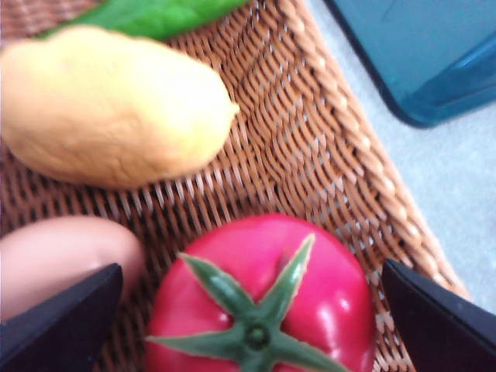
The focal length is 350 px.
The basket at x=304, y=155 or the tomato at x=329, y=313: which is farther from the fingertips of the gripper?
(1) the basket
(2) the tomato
1
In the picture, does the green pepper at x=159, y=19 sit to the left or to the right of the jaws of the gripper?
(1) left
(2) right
1
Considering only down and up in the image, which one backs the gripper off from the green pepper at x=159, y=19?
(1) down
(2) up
1
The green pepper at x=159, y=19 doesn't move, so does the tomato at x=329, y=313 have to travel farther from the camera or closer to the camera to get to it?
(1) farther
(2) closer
1
